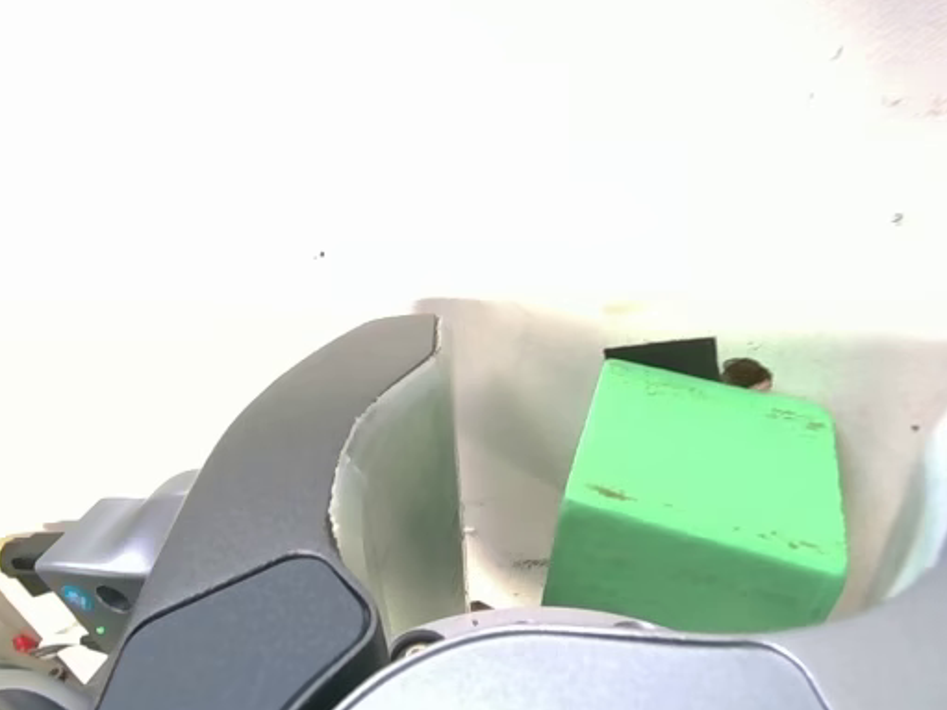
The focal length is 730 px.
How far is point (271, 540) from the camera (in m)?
0.075
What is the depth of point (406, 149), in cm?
12.7
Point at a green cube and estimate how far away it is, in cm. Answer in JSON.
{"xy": [707, 501], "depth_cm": 10.7}
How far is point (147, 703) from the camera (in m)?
0.063
